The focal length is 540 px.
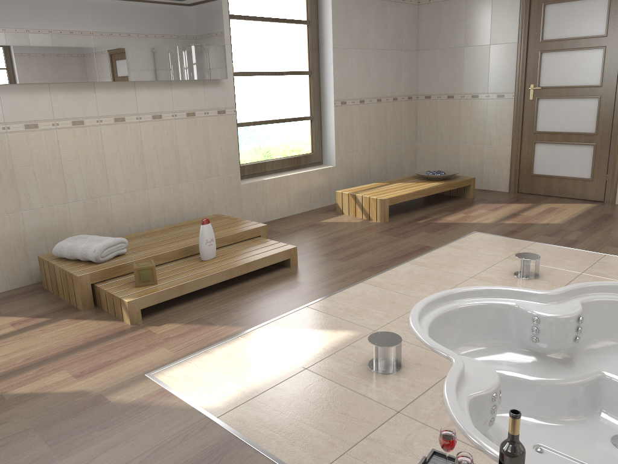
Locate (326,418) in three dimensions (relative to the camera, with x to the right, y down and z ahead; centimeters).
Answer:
(7, 71, 203)

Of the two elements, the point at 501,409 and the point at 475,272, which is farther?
the point at 475,272

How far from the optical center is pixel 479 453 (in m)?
1.81

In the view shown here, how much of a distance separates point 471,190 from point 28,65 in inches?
167

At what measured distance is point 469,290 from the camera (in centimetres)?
319

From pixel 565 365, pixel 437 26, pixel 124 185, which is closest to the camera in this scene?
pixel 565 365

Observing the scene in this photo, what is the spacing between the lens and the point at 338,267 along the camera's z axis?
3.70 metres

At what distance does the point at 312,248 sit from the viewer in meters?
4.18

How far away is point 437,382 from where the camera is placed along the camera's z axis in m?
2.25

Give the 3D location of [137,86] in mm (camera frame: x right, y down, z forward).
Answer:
(-1257, -1066, 3931)

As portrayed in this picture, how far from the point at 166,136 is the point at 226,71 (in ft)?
2.42

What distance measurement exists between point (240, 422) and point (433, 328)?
54.0 inches

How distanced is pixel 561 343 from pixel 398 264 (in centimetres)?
115

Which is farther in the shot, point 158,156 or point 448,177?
point 448,177

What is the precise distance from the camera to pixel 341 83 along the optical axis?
549 cm

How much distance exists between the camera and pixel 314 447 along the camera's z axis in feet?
6.13

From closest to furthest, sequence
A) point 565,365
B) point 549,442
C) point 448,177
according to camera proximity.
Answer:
point 549,442, point 565,365, point 448,177

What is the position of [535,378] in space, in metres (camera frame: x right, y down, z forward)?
(1.26, 0.82, 2.99)

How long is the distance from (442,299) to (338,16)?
3.37 m

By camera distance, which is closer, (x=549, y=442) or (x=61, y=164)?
(x=549, y=442)

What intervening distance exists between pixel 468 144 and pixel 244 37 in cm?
287

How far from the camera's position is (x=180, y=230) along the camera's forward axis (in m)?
3.99

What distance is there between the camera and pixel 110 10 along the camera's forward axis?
362 cm
